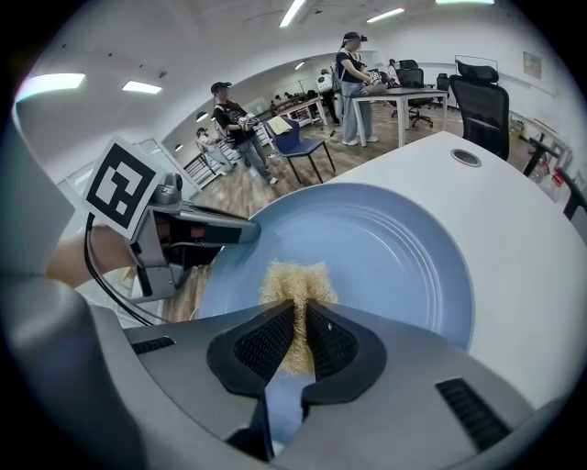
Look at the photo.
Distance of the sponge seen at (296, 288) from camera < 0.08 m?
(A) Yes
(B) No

B

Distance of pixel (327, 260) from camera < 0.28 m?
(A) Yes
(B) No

A

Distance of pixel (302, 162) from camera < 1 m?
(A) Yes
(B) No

B

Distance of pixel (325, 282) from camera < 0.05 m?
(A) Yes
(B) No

B

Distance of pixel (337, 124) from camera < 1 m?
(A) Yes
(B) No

B

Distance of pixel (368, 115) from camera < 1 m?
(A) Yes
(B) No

B

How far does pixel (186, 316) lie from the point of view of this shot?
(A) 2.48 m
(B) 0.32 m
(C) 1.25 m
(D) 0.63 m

C

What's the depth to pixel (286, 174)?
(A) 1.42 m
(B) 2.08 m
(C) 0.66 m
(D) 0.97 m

B

